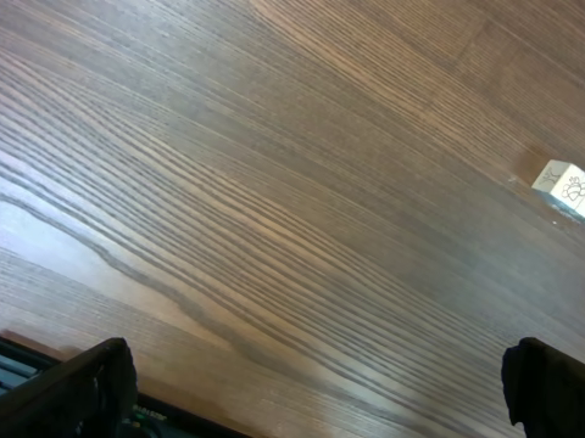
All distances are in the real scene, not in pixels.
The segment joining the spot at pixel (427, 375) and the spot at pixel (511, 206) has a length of seven inches.
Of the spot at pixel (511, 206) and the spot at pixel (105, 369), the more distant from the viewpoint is the spot at pixel (511, 206).
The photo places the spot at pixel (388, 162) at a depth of thirteen inches.
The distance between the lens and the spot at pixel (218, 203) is fourteen inches.
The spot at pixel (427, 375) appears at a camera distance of sixteen inches.
